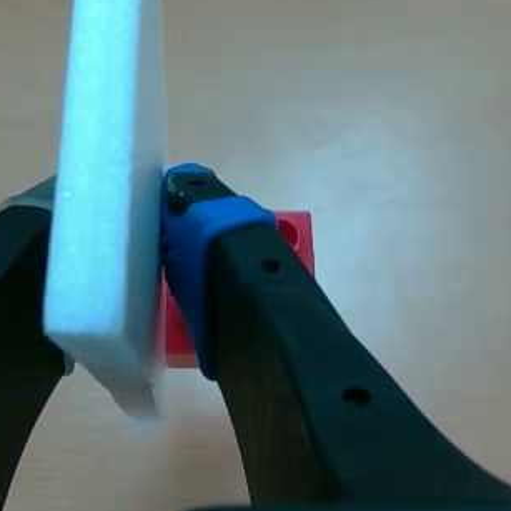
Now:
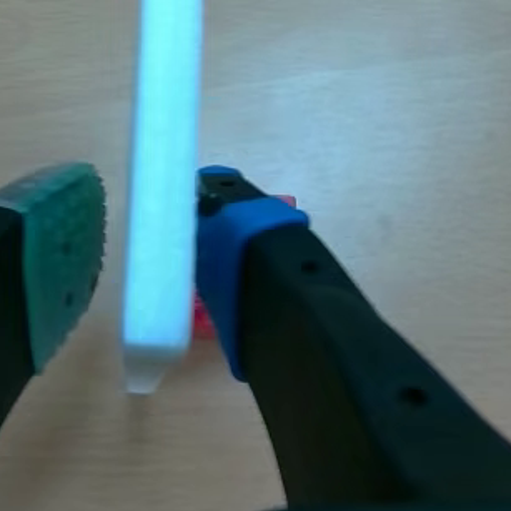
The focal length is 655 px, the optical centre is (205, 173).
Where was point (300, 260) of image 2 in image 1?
on the gripper
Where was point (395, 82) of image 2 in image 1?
[257, 174]
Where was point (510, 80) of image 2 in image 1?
[343, 164]
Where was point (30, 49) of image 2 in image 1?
out of view
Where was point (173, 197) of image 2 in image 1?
moved
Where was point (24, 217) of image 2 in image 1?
on the gripper
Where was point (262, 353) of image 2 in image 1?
on the gripper
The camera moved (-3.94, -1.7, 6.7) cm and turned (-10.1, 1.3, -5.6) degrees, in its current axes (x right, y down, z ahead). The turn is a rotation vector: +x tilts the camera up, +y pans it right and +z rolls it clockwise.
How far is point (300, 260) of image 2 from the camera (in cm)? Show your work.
Match in image 1: it moves with the camera, so can't triangulate
Estimated depth ≈ 8.7 cm
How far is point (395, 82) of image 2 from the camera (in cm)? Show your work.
Match in image 1: (257, 174)
Lens distortion: small
Without the rotation = (257, 174) rotated by (10.1, -1.3, 5.6) degrees = (248, 62)
Parallax in x = 248 - 395 = -147 px
Pixels from centre = 248 - 205 = 43 px
Depth = (focal length · move right - pixels from centre · move ahead) / parallax = (655 · (-3.94) - 43 · 6.7) / (-147) = (-2580.7 - 288.1) / (-147) = -2868.8 / (-147) = 19.5 cm
